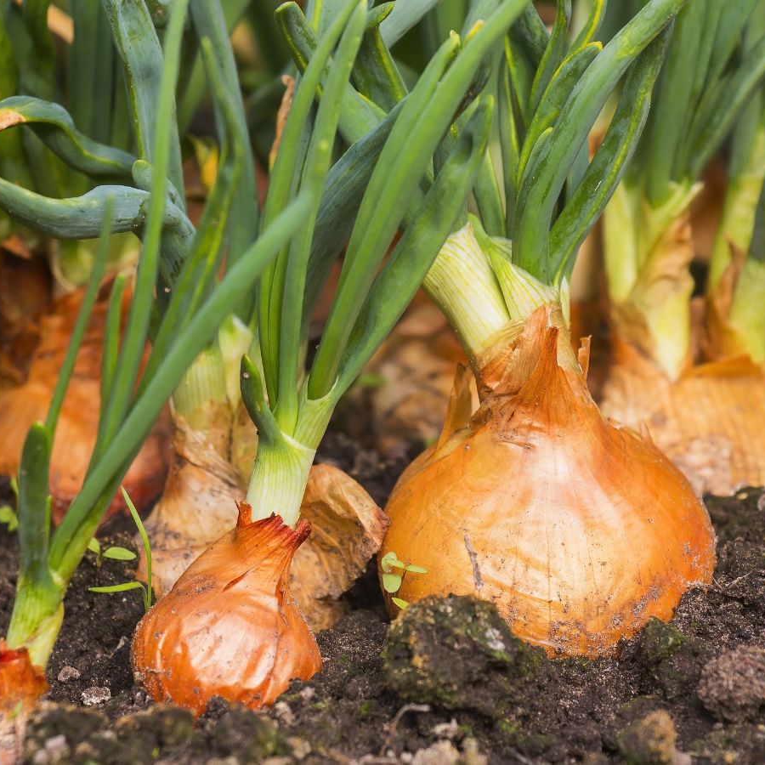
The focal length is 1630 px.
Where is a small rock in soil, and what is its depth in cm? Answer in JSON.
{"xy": [457, 656], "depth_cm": 36.8}
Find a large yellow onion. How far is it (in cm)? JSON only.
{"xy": [549, 505], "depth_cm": 40.1}
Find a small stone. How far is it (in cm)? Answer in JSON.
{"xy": [746, 683], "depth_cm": 36.8}
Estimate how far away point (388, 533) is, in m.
0.419
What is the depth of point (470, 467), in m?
0.413
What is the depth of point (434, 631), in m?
0.370
